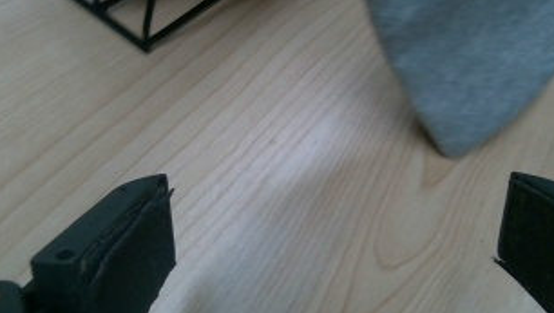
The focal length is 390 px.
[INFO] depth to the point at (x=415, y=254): 15.2 centimeters
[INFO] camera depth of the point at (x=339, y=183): 16.4 centimeters
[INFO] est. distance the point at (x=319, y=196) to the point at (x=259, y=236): 3.0 centimeters
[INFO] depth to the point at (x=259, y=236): 15.0 centimeters
